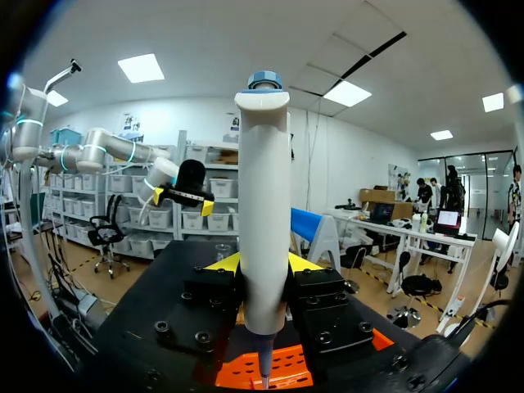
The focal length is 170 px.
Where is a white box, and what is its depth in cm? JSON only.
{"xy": [221, 186], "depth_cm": 209.1}
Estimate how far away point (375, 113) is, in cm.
256.9
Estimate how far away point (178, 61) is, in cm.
152.3
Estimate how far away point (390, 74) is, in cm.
140.0
